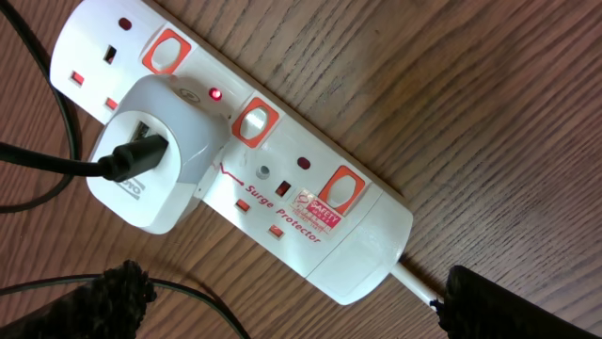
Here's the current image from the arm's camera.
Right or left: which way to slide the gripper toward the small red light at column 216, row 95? I'm going with left.
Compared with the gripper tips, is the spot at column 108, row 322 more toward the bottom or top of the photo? The spot at column 108, row 322 is nearer the bottom of the photo than the gripper tips.
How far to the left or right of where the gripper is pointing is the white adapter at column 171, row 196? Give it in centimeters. 5.5 cm to the left to line up with the white adapter at column 171, row 196.
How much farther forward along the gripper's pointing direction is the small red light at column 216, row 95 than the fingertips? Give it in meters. Still 0.077 m.
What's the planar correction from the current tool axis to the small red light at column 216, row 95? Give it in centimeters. To center the small red light at column 216, row 95 on the tool axis, the gripper moves 4.0 cm to the left and 4.2 cm up.
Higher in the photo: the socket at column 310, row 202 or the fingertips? The socket at column 310, row 202 is higher in the photo.
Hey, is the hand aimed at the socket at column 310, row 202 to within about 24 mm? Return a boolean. True
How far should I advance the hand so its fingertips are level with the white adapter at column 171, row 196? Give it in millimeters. Something like 42 mm.
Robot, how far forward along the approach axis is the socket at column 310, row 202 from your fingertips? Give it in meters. About 0.061 m, forward only.
